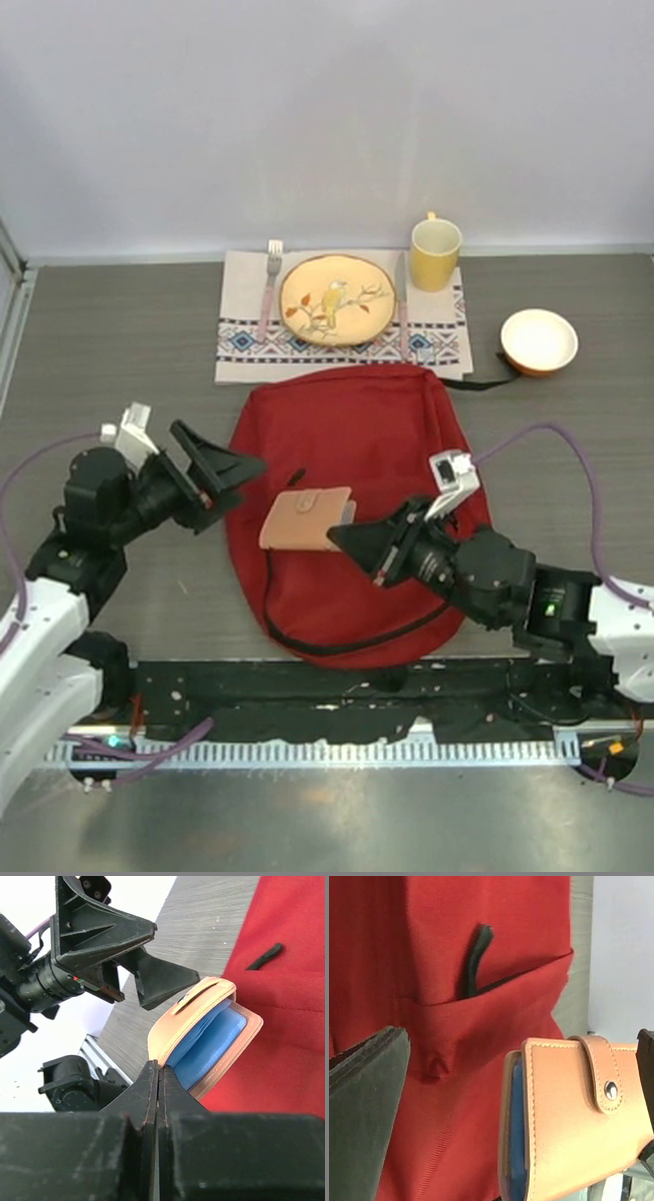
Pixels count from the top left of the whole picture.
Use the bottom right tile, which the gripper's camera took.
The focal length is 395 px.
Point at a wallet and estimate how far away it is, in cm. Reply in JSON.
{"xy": [570, 1123], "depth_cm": 18.9}
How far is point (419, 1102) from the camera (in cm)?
21.0
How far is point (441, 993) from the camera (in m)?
0.179
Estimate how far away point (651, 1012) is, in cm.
81.7
